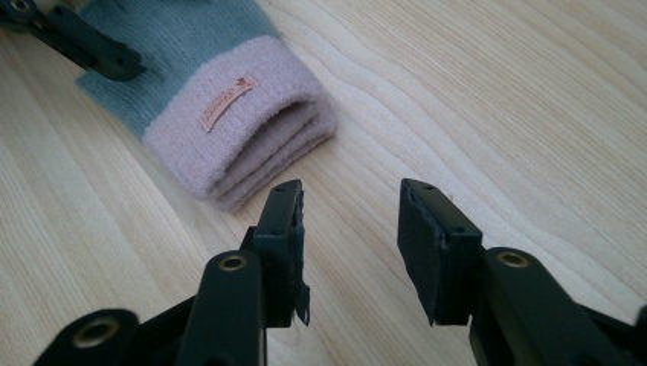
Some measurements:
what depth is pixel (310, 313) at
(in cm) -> Approx. 15.7 cm
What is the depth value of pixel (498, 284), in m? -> Approx. 0.062 m
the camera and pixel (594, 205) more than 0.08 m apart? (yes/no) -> Yes
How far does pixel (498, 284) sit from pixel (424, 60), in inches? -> Approx. 6.4 in
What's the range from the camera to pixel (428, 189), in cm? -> Approx. 9.3 cm
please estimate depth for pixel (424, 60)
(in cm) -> Approx. 19.4 cm
